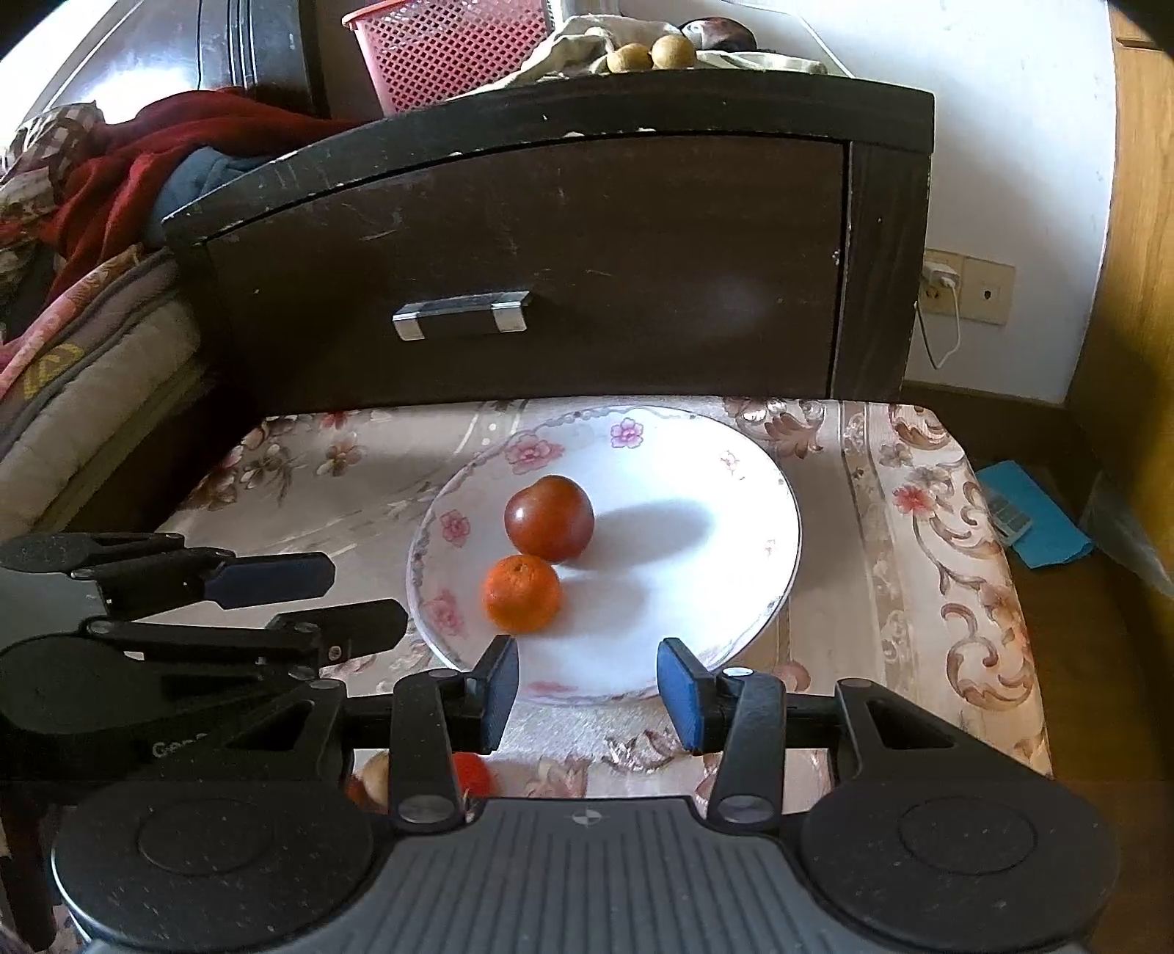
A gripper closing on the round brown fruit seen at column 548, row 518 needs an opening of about 4 cm.
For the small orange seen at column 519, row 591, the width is 3 cm.
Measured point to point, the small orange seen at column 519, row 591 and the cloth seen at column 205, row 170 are 48 cm apart.
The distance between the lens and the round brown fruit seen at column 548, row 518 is 25 cm.
